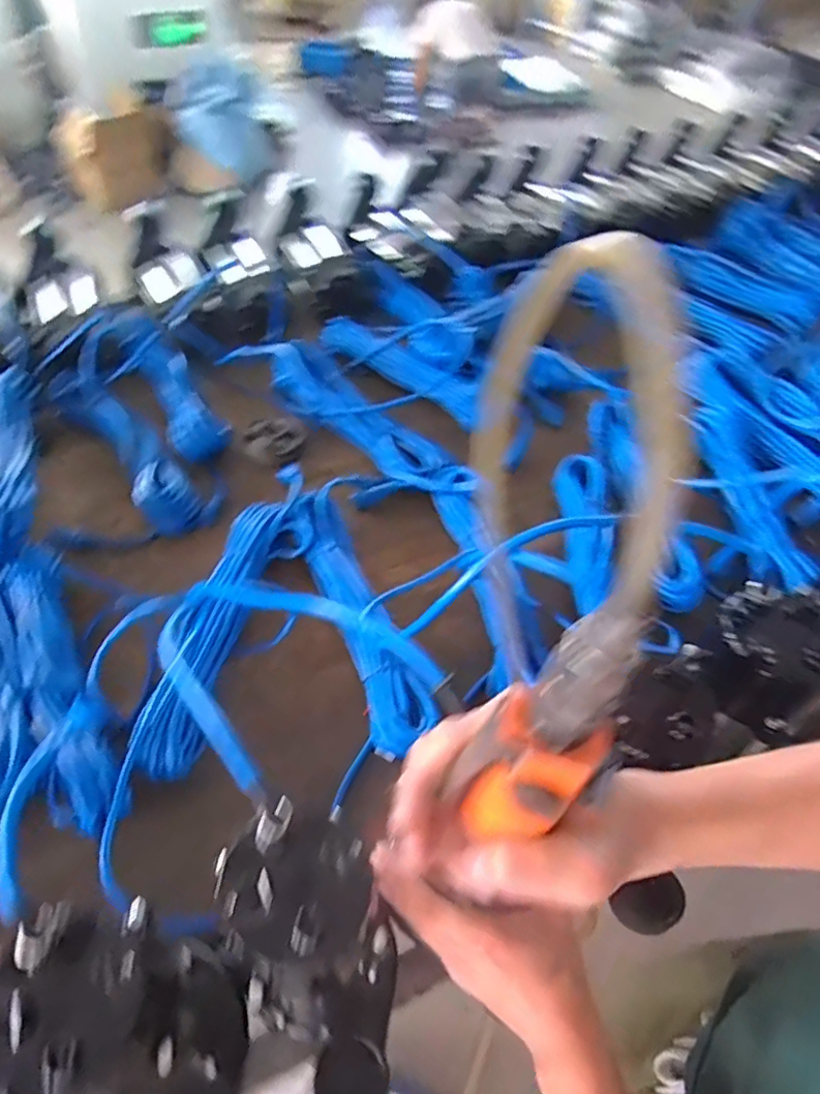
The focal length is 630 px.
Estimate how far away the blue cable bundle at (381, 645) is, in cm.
70.0
